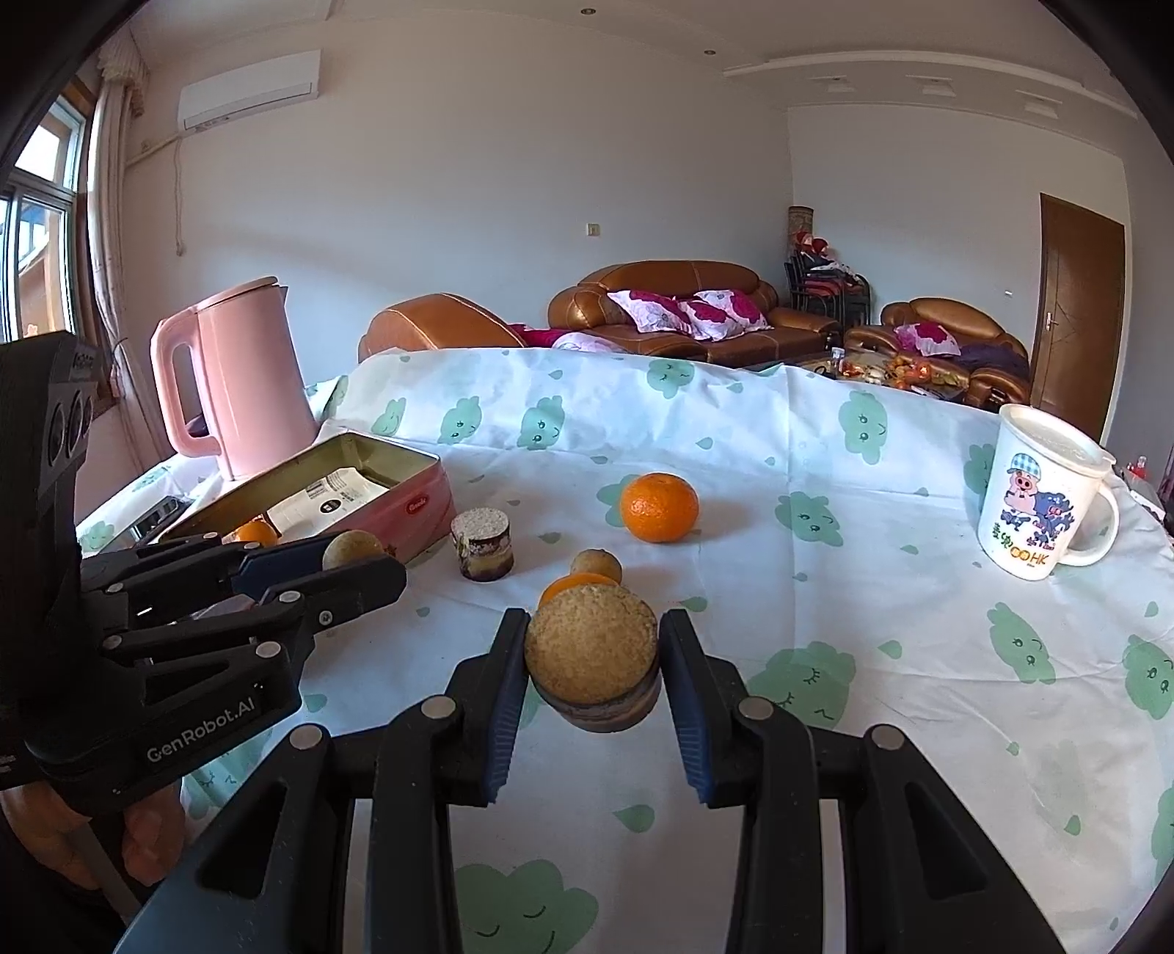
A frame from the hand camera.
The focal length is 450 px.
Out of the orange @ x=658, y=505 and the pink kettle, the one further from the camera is the pink kettle.
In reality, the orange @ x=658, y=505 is 47 mm wide.
